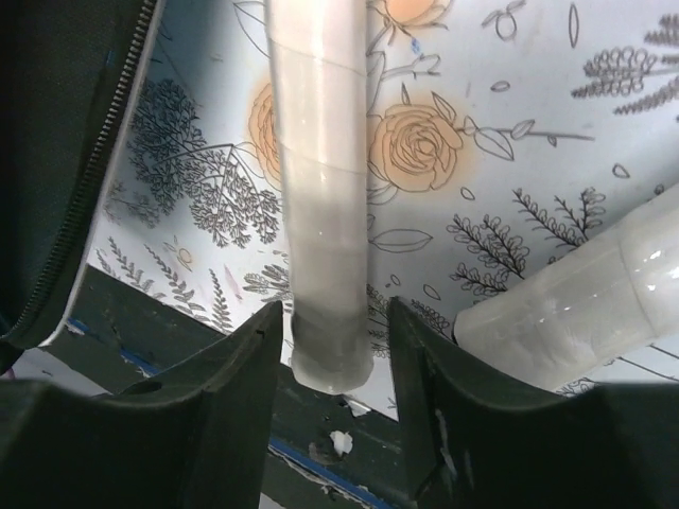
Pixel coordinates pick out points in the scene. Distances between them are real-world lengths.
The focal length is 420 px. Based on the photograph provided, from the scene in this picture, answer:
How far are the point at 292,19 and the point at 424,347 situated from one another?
0.283 ft

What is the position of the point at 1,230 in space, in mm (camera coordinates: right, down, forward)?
(-107, -9, 130)

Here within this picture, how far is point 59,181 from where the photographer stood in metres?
0.120

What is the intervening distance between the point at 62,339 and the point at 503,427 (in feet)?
1.177

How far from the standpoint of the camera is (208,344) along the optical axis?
0.223 metres

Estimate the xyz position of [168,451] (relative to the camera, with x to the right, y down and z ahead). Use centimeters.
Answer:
(-2.2, 2.5, 5.3)

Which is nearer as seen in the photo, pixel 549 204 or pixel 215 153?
pixel 549 204

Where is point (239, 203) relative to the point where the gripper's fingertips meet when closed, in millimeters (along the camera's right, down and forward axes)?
(-39, -41, 17)

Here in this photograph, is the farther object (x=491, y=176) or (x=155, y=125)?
(x=155, y=125)

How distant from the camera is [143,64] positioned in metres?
0.111

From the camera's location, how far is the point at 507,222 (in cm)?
11.9

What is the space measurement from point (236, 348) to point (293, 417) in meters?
0.130

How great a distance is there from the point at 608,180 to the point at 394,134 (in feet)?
0.189

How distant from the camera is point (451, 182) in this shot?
0.122m

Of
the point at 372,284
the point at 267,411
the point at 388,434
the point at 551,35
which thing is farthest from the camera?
the point at 388,434

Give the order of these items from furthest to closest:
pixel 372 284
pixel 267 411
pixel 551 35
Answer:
pixel 372 284
pixel 267 411
pixel 551 35

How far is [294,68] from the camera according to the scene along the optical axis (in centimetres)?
10.6

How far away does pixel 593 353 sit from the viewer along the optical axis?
0.314 ft

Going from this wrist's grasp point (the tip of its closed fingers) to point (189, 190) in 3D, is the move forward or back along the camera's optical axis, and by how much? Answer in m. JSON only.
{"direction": "forward", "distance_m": 0.027}

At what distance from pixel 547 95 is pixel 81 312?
300 mm

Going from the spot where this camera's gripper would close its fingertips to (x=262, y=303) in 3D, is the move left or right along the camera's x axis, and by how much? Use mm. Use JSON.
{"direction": "left", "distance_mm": 33}

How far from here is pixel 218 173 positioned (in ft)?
0.539

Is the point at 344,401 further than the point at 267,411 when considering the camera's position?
Yes

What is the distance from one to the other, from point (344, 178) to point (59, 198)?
0.272 feet

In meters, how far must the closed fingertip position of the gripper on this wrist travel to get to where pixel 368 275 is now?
0.018

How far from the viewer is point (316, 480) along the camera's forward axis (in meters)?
0.229

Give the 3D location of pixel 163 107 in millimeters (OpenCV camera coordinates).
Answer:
(-69, -60, 163)
